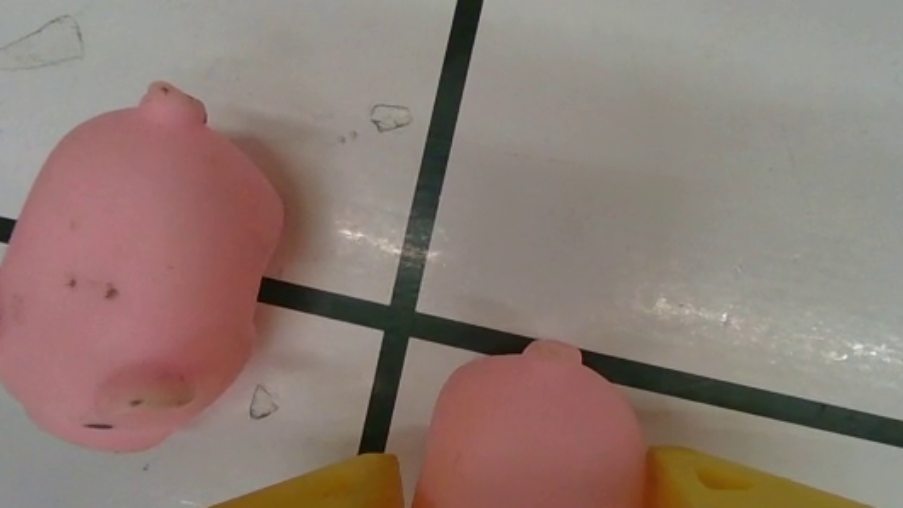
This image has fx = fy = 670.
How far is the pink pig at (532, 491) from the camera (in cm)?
8.2
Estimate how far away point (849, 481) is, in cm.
10.0
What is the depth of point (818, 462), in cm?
10.0
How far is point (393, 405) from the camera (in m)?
0.103
